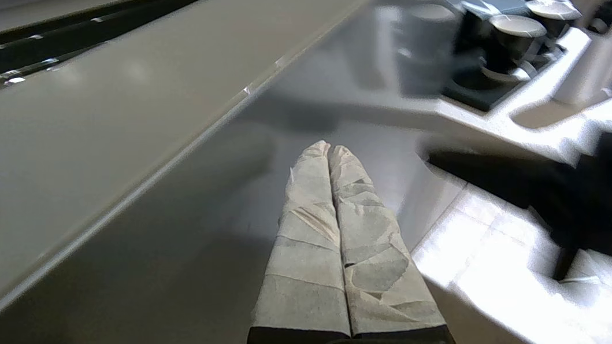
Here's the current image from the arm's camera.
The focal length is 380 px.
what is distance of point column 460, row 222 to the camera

Looking through the camera, point column 460, row 222 is about 1.66 m away.

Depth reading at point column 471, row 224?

From the lens, point column 471, row 224 is about 1.64 m away.

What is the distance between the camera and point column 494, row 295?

The scene depth at point column 494, row 295 is 1.35 m.

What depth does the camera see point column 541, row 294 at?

In this image, the depth of point column 541, row 294 is roughly 1.34 m.

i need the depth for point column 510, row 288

In camera coordinates, point column 510, row 288 has a depth of 1.37 m.

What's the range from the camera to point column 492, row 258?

From the lens, point column 492, row 258 is about 1.48 m away.

